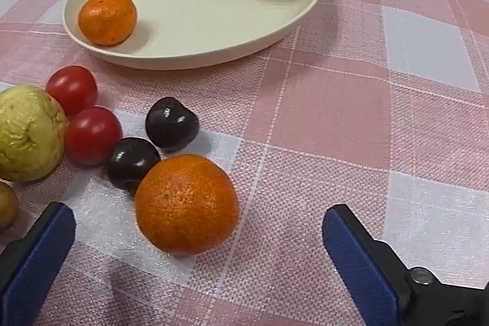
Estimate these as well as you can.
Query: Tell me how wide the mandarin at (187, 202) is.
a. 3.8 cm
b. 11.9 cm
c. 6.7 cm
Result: a. 3.8 cm
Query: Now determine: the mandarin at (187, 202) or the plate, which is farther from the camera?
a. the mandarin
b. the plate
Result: b. the plate
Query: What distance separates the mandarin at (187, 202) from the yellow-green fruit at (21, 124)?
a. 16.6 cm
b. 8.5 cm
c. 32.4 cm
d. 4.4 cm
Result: b. 8.5 cm
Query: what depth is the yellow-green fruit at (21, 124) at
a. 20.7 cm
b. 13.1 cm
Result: b. 13.1 cm
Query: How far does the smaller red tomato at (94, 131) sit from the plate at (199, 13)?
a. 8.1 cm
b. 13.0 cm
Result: b. 13.0 cm
